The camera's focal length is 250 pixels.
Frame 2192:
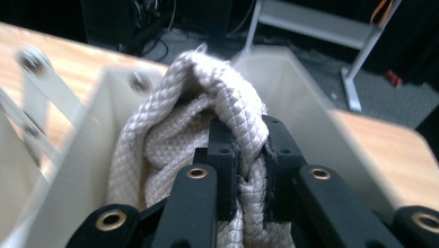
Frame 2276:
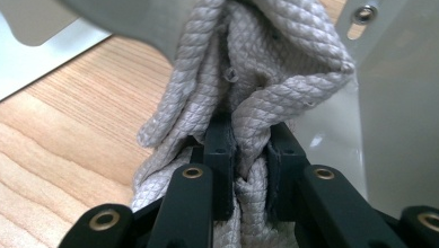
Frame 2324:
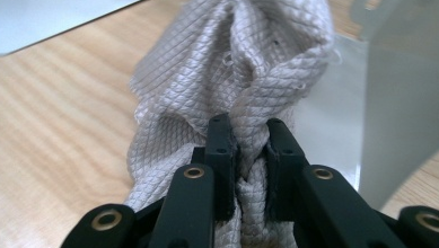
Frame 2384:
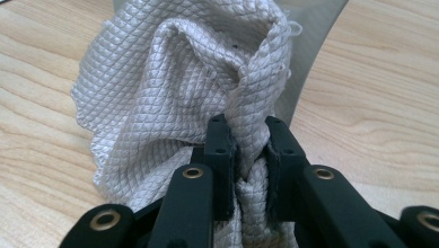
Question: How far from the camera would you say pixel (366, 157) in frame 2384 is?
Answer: Pixel (366, 157) in frame 2384 sits about 0.12 m away.

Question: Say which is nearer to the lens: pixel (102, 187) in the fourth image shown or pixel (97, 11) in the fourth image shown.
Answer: Pixel (102, 187) in the fourth image shown is in front.

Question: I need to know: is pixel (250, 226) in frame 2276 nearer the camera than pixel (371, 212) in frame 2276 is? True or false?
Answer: false

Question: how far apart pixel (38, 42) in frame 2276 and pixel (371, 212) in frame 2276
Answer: Around 0.19 m, point to point.

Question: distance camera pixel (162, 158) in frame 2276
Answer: Estimated at 0.09 m.

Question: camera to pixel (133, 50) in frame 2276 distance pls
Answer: That's 0.15 m.

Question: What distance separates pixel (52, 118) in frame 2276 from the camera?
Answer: 0.13 m, roughly.

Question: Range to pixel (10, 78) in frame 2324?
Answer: 0.13 m or so.

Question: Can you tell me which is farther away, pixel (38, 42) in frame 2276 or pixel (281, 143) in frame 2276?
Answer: That would be pixel (38, 42) in frame 2276.

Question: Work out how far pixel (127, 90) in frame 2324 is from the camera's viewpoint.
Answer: I'd say 0.13 m.

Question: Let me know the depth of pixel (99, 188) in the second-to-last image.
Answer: 0.11 m, roughly.

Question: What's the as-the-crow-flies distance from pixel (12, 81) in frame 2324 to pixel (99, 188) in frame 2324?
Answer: Roughly 0.08 m in a straight line.

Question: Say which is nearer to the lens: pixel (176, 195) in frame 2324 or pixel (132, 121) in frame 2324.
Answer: The nearer one is pixel (176, 195) in frame 2324.

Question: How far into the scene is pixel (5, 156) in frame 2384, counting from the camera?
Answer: Close to 0.11 m.

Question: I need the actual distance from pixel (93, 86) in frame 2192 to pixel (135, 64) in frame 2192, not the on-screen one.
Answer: About 0.08 m apart.

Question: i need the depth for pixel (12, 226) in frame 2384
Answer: It's about 0.10 m away.

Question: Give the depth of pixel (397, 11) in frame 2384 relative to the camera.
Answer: Somewhere near 0.19 m.

